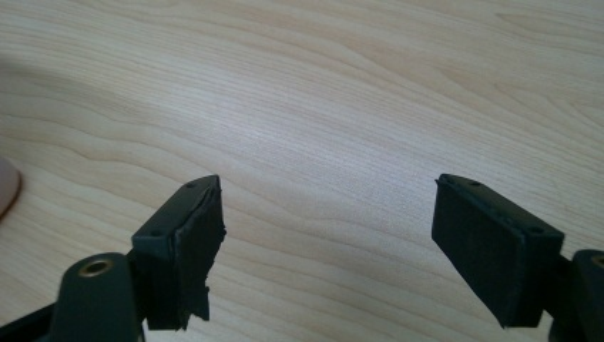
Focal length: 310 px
Q1. Which is further off, point (398, 16) or point (415, 117)? Reply in plain English.
A1. Ranking point (398, 16) and point (415, 117) by depth, the farther comes out as point (398, 16).

Q2. please estimate depth for point (399, 63)
Reply in plain English.
A2. Along the camera's viewing axis, point (399, 63) is 7.3 inches out.

Q3. How much distance lies between point (173, 77) and point (399, 63), point to point? Reply in plain English.
A3. The distance from point (173, 77) to point (399, 63) is 5.6 inches.

